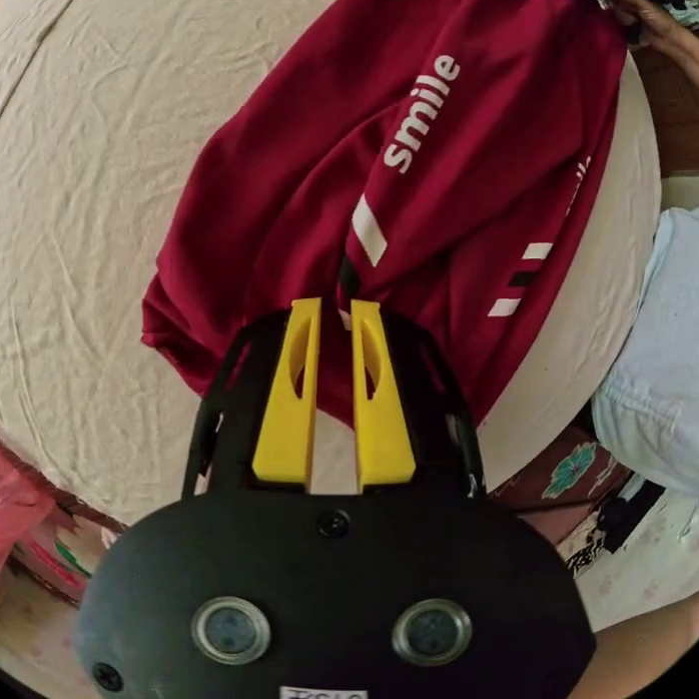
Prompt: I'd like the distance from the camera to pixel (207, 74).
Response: Estimated at 0.121m.

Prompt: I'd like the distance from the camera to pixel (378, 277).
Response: Estimated at 0.171m.

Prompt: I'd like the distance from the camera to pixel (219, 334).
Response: Estimated at 0.165m.

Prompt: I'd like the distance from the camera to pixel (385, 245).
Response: Estimated at 0.162m.

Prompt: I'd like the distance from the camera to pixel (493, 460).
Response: Estimated at 0.297m.

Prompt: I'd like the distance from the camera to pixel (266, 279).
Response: Estimated at 0.171m.

